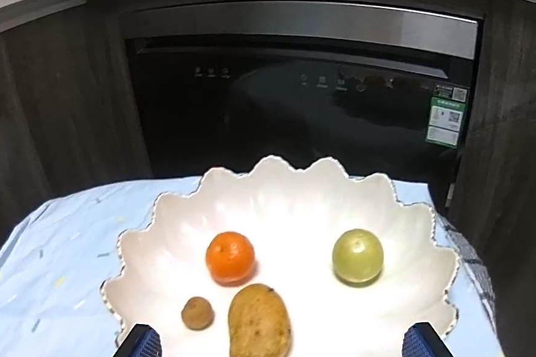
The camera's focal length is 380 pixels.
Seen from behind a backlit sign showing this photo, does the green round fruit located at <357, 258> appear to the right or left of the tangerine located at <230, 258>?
left
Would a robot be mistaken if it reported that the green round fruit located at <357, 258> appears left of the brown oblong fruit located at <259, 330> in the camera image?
yes
